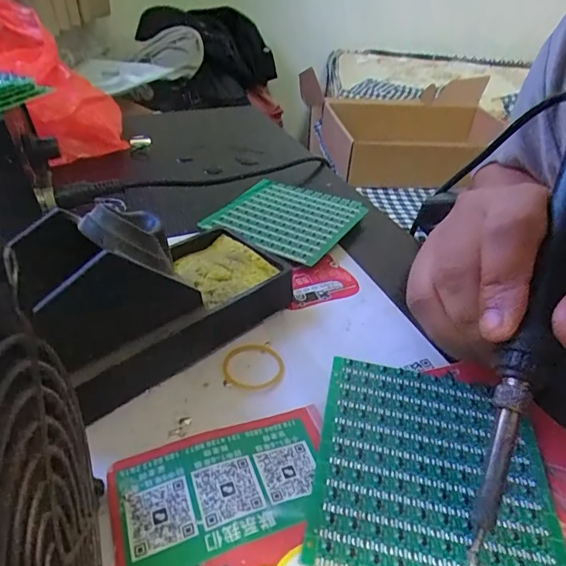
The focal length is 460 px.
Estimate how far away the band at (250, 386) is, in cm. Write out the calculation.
Edge pixels: (221, 367), (284, 367)
True size ~ 3.3 cm
Size in pixels = 284 - 221 = 63 px
Distance = focal length * true size / size in pixels = 460 * 3.3 / 63 = 24.1 cm
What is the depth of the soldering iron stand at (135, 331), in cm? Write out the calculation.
Edge pixels: (73, 389), (287, 264)
True size ~ 12.7 cm
Size in pixels = sqrt((287 - 73)**2 + (389 - 264)**2) = 248 px
Distance = focal length * true size / size in pixels = 460 * 12.7 / 248 = 23.6 cm
